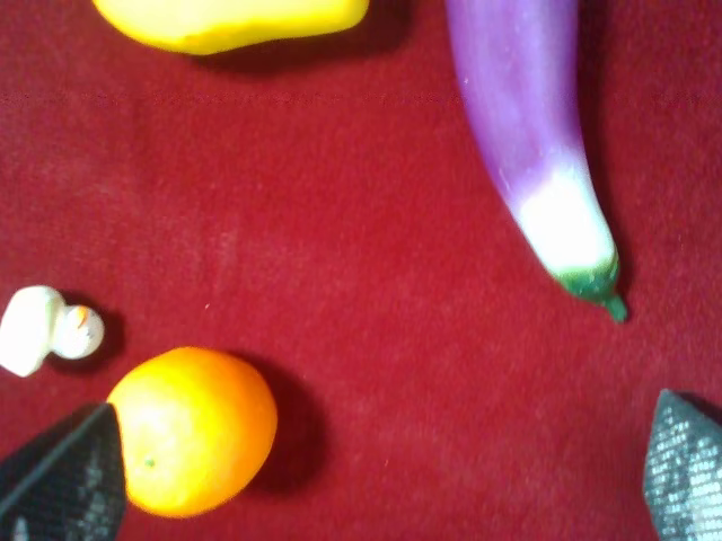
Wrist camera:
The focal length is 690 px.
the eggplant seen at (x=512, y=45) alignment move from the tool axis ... Right 57mm / up 52mm.
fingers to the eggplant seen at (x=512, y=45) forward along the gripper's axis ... 165mm.
